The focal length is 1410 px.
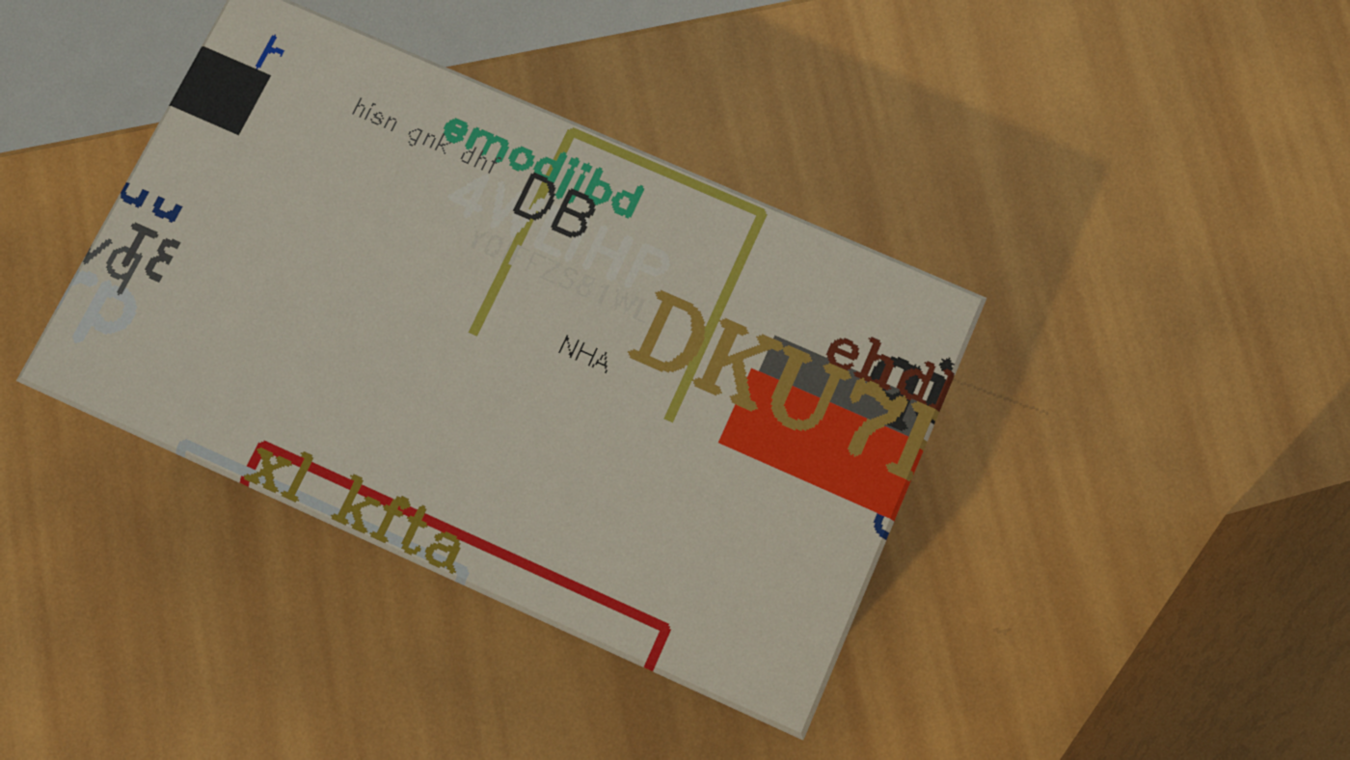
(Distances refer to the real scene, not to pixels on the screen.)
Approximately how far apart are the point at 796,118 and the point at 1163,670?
0.424 feet

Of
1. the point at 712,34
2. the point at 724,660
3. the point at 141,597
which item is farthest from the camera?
the point at 712,34

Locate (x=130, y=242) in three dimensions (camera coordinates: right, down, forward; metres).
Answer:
(-0.082, -0.021, 0.212)

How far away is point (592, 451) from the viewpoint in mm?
206

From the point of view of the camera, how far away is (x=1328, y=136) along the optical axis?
0.957ft

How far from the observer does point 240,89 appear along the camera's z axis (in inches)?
8.55

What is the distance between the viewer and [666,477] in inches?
8.10

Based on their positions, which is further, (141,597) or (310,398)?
(141,597)

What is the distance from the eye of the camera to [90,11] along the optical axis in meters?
0.977

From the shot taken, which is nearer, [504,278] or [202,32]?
[504,278]

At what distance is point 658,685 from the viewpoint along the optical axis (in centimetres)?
26.8

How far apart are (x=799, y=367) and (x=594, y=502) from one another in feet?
0.119

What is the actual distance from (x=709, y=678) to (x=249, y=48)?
119 mm

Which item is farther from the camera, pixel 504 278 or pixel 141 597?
pixel 141 597

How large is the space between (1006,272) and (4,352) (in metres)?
0.201

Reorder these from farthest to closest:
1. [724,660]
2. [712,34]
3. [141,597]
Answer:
[712,34], [141,597], [724,660]

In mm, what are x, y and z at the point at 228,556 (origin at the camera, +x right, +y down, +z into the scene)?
(-86, 34, 273)

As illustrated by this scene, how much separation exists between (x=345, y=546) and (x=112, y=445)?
0.166 feet

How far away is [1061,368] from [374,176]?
14.3 centimetres

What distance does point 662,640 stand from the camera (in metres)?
0.201

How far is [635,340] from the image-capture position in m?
0.210

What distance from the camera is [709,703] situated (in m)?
0.268

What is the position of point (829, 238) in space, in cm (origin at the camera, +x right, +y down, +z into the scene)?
(2.3, -2.1, 21.3)
